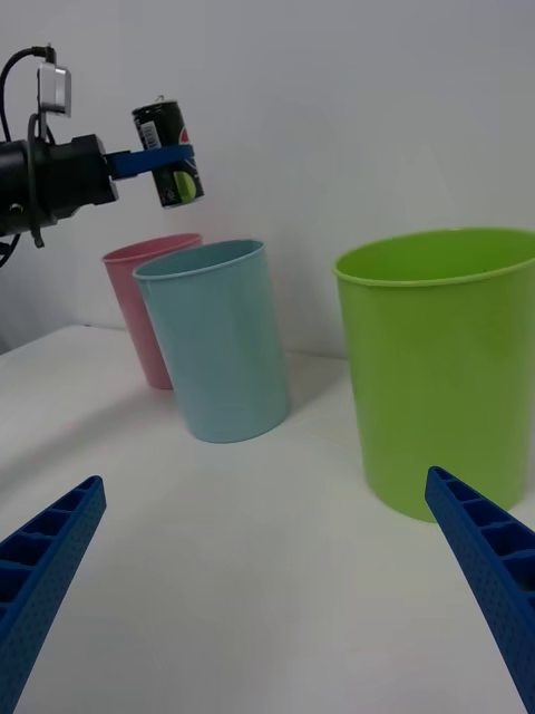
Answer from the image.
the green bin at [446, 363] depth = 297 mm
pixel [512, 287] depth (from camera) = 272 mm
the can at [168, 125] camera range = 415 mm
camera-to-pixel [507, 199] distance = 435 mm
